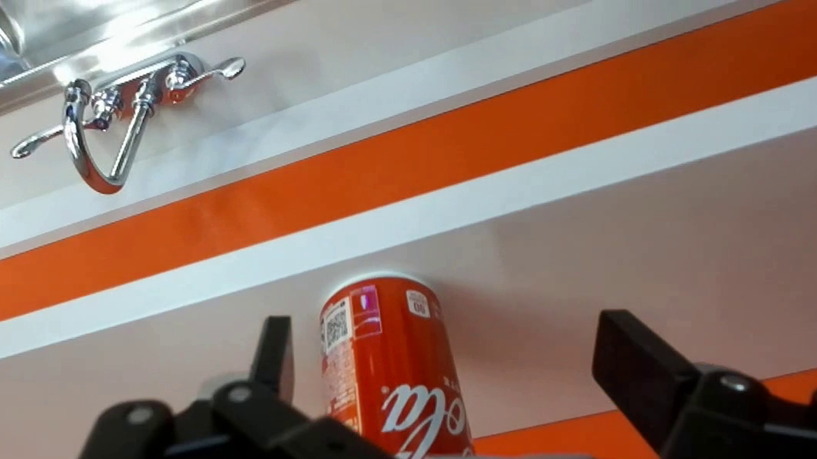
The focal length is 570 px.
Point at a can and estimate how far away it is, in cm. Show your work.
Position in the image: (391, 354)
Opposite edges: (325, 387), (453, 359)
Span in the image = sqrt((453 - 325)^2 + (387 - 359)^2) = 131 px
Actual span ≈ 5.5 cm
Depth = focal length * actual span / span in the image = 570 * 5.5 / 131 = 23.9 cm
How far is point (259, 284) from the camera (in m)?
0.249
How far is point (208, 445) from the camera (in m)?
0.112
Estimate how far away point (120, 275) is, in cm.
65.9
